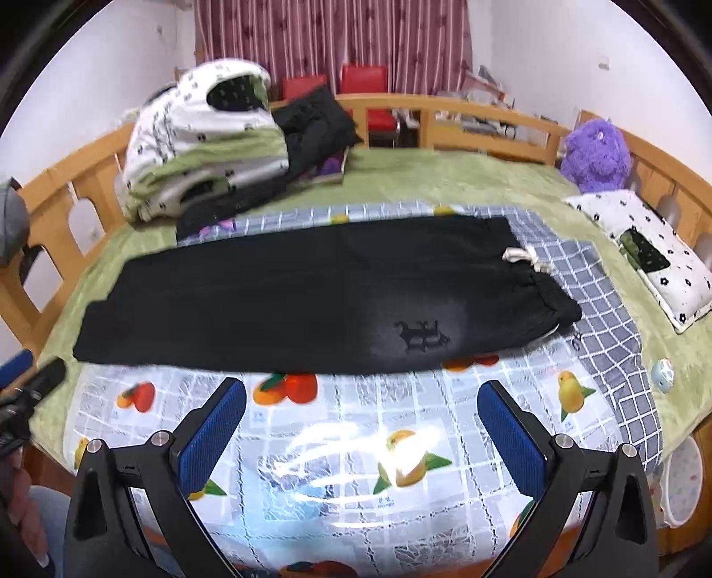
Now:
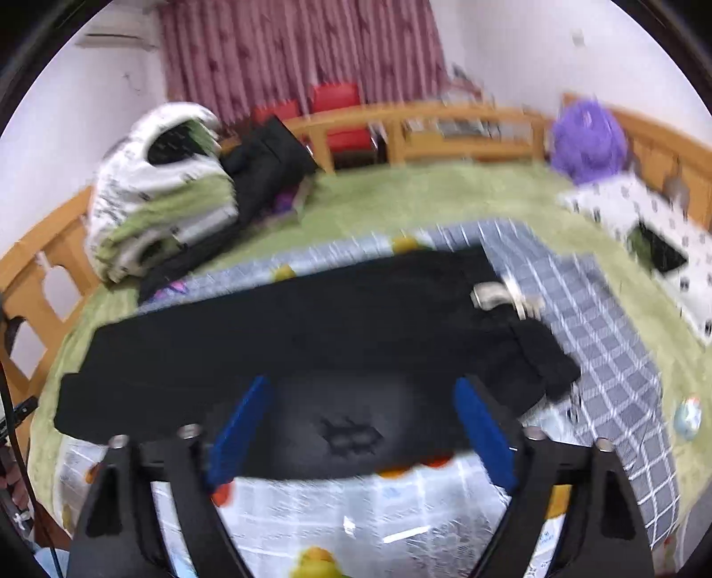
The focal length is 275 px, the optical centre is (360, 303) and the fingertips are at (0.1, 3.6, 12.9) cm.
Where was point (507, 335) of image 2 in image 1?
[527, 280]
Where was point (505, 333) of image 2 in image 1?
[526, 279]
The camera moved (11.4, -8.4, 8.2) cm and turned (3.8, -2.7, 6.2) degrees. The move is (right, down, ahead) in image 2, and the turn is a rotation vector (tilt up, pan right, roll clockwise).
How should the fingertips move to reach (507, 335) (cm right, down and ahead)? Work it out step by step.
Same point in image 1: (527, 280)
Lens distortion: too large to triangulate
Estimated depth ≈ 31.0 cm
Right of the camera ≈ 18.5 cm
Down from the camera ≈ 4.0 cm
Offset = (right, down, depth) - fingertips = (18.5, 4.0, 31.0) - (0.1, 3.6, 12.9) = (18.4, 0.4, 18.1) cm
Between the fingers? no
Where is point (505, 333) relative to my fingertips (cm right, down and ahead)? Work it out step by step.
Same point in image 1: (526, 279)
Lens distortion: too large to triangulate
Estimated depth ≈ 31.2 cm
Right of the camera ≈ 18.3 cm
Down from the camera ≈ 3.8 cm
Offset = (right, down, depth) - fingertips = (18.3, 3.8, 31.2) - (0.1, 3.6, 12.9) = (18.2, 0.2, 18.3) cm
Between the fingers? no
